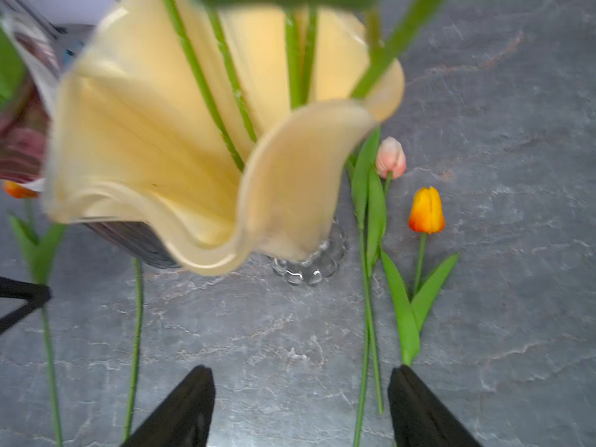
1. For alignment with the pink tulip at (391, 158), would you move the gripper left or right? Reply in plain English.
Relative to my fingers, the pink tulip at (391, 158) is on my right.
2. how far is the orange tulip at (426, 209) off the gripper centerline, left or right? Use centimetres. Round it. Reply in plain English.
Laterally, the orange tulip at (426, 209) lies away from the gripper tips by 12 cm right.
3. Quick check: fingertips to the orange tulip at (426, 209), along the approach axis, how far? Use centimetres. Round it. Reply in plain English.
Depth-wise, along the approach, the orange tulip at (426, 209) lies in front of the fingers by 18 cm.
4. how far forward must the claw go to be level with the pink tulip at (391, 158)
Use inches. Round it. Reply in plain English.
The forward distance from the fingertips along the approach axis to the pink tulip at (391, 158) is 9 in.
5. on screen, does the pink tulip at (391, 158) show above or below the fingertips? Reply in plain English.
The pink tulip at (391, 158) appears above the fingertips in the picture.
